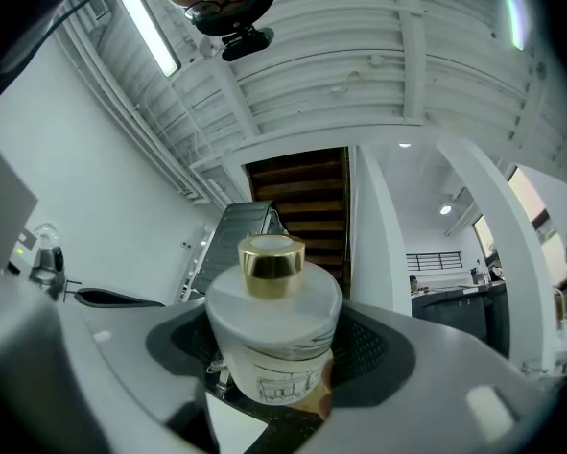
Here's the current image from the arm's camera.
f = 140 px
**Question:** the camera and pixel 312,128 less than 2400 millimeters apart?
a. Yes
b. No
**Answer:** a.

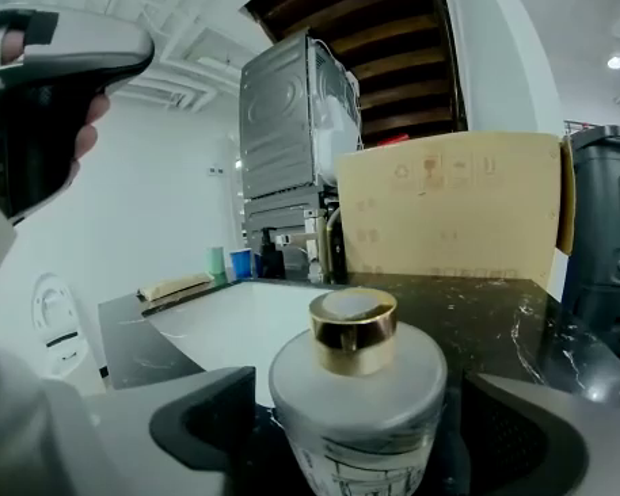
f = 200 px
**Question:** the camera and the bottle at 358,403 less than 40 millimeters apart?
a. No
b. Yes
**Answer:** a.

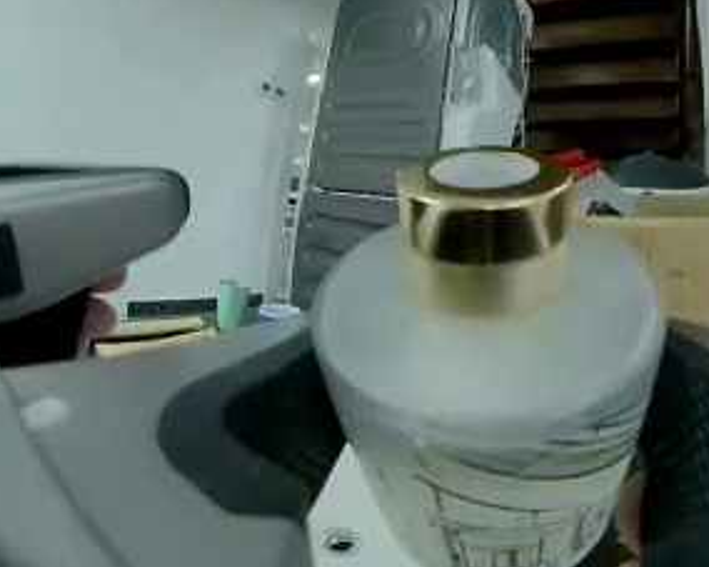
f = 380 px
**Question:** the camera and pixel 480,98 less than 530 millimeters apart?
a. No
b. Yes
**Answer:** a.

